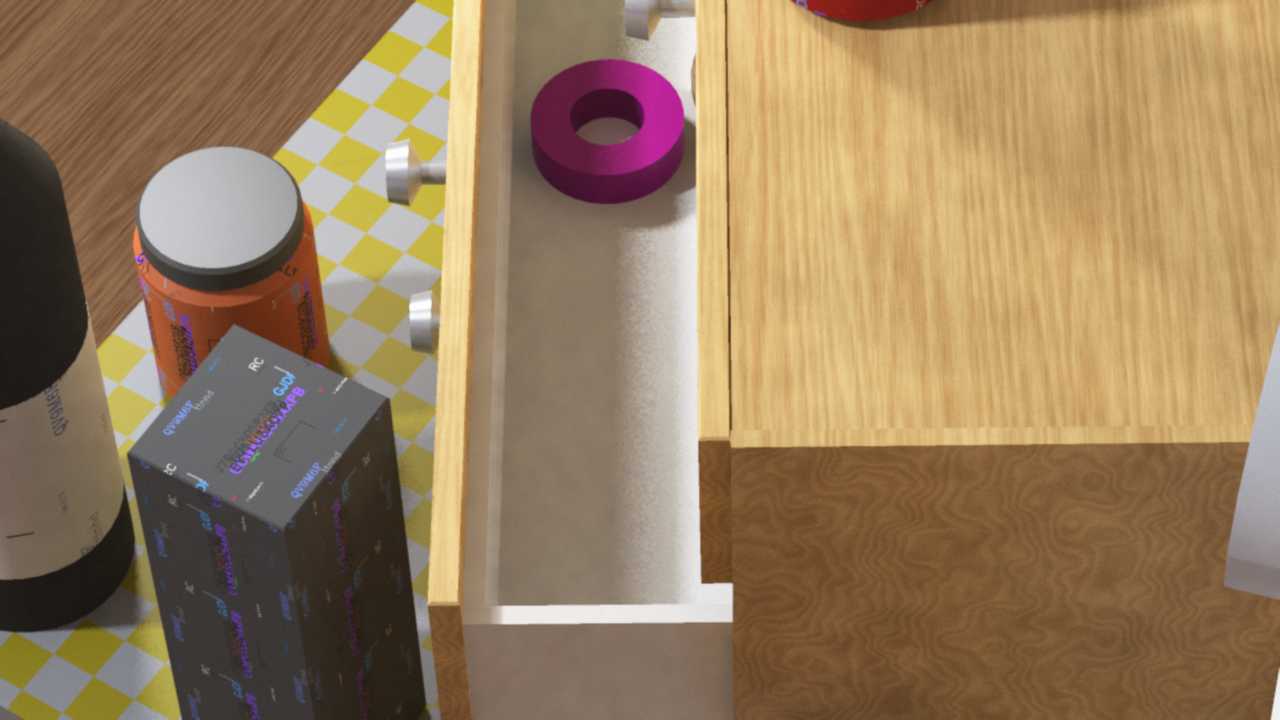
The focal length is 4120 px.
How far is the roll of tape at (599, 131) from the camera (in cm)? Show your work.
Real size ≈ 6.5 cm
Opposite edges: (531, 131), (683, 131)
Size in the image = 683 - 531 = 152 px
Distance from the camera = focal length × real size / size in the image = 4120 × 6.5 / 152 = 176.2 cm
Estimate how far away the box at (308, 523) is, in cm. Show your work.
Real size ≈ 10.1 cm
Opposite edges: (145, 543), (403, 512)
Size in the image = √((403 - 145)² + (543 - 512)²) = 260 px
Distance from the camera = focal length × real size / size in the image = 4120 × 10.1 / 260 = 160.0 cm
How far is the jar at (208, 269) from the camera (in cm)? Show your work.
Real size ≈ 7.6 cm
Opposite edges: (140, 282), (315, 249)
Size in the image = √((315 - 140)² + (282 - 249)²) = 178 px
Distance from the camera = focal length × real size / size in the image = 4120 × 7.6 / 178 = 175.9 cm
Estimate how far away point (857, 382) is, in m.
1.438
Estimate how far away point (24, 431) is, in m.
1.648
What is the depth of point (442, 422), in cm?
156.9
